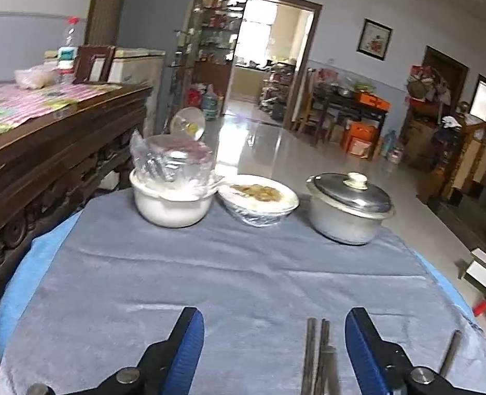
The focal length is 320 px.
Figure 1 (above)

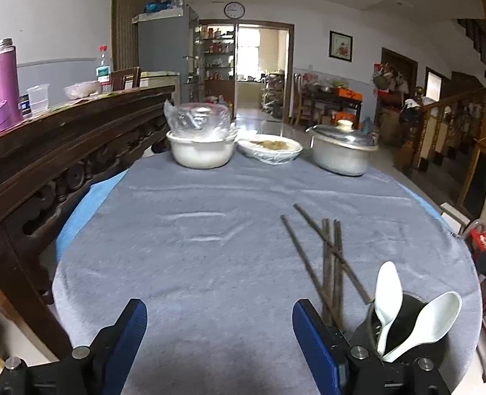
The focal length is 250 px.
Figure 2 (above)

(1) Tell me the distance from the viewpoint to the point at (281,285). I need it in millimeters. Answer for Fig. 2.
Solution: 296 mm
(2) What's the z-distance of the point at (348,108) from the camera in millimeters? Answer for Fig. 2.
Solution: 3969 mm
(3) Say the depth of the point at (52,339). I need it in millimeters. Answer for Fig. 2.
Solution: 309 mm
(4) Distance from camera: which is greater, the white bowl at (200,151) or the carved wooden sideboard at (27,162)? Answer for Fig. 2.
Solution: the white bowl
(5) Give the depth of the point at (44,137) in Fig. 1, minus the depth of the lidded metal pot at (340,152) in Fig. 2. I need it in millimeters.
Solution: -172 mm
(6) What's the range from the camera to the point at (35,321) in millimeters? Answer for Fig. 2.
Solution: 276 mm
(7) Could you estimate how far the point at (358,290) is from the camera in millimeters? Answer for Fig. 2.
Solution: 292 mm
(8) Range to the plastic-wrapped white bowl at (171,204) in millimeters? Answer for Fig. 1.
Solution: 583 mm
